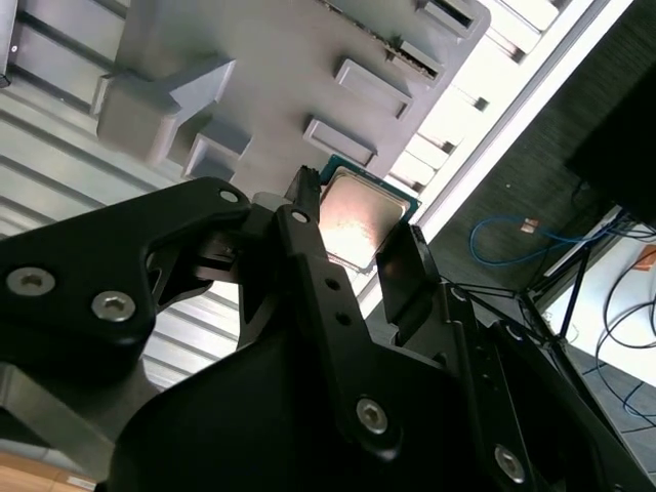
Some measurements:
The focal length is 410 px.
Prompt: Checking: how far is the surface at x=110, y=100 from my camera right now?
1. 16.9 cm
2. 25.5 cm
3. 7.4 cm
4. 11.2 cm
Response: 1

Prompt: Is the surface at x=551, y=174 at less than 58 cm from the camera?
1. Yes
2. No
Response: 2

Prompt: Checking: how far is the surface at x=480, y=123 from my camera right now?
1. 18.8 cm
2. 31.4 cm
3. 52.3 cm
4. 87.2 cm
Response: 2

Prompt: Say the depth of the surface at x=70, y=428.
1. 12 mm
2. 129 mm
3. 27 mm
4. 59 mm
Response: 4

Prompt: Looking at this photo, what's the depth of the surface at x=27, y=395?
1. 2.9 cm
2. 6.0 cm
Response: 2

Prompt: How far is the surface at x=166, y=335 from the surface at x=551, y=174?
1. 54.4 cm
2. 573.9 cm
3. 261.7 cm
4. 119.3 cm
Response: 4

